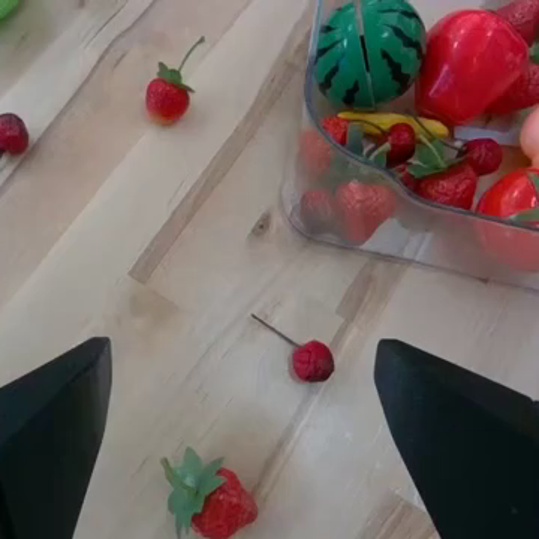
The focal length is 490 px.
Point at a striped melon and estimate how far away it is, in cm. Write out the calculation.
Pixel: (366, 60)
Edge pixels: (315, 54), (422, 54)
Apparent size = 422 − 315 = 107 px
Actual size ≈ 5.7 cm
Depth = focal length × actual size ÷ apparent size = 490 × 5.7 ÷ 107 = 26.1 cm
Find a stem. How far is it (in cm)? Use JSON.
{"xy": [255, 316], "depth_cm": 26.9}
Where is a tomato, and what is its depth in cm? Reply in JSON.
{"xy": [538, 196], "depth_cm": 23.9}
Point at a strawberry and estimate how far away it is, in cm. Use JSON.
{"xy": [213, 506], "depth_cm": 22.1}
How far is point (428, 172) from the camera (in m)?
0.27
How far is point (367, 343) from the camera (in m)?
0.27
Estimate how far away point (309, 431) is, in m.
0.25
